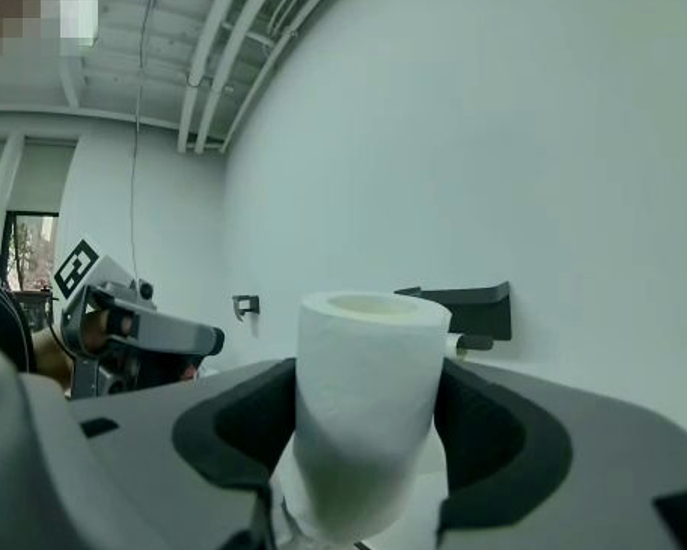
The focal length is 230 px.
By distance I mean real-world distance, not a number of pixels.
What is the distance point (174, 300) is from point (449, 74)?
7.741 ft

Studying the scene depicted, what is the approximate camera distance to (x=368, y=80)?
52.2 centimetres

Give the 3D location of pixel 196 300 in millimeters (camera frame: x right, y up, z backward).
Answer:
(-1330, -252, -1913)

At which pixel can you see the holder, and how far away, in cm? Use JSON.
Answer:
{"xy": [464, 311], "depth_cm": 36.5}

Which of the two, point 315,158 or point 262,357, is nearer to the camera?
point 315,158

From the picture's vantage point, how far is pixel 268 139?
1117mm

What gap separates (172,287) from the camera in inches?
71.37

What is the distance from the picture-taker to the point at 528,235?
0.28 metres

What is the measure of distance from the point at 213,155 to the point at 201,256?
1.07m

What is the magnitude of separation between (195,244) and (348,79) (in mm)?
1984

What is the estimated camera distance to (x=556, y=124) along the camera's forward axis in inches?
8.42

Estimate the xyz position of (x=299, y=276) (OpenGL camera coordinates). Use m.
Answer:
(-0.161, -0.006, -0.822)

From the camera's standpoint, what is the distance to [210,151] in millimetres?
2033

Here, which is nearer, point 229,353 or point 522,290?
point 522,290

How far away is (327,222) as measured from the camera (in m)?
0.68

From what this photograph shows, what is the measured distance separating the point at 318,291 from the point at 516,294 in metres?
0.55

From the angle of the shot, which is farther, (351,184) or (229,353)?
(229,353)

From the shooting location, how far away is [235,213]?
159.7 cm
